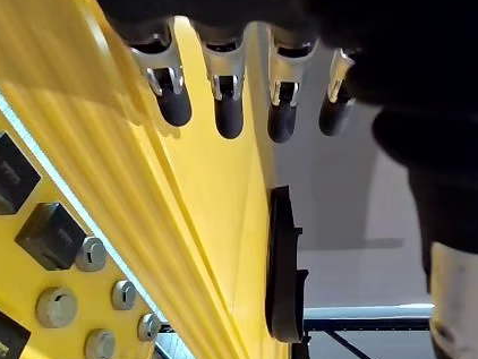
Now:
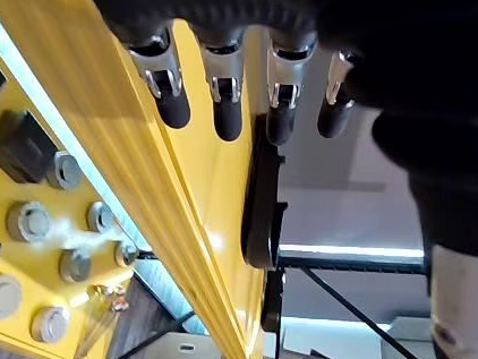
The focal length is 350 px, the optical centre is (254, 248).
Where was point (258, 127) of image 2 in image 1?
[274, 199]
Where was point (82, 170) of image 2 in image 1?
[107, 251]
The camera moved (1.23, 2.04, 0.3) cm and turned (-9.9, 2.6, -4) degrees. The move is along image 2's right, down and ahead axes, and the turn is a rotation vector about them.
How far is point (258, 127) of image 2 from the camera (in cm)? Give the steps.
In image 1: (274, 199)
Lens distortion: small
Corrected for the turn = (274, 199) rotated by (9.9, -2.6, 4) degrees = (264, 136)
Disparity in y = 136 - 127 = 9 px, too small to triangulate
Depth by eye ~ 54.3 cm
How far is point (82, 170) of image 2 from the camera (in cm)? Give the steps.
In image 1: (107, 251)
Lens distortion: small
Corrected for the turn = (107, 251) rotated by (9.9, -2.6, 4) degrees = (88, 178)
Disparity in y = 178 - 170 = 8 px, too small to triangulate
Depth by eye ~ 86.0 cm
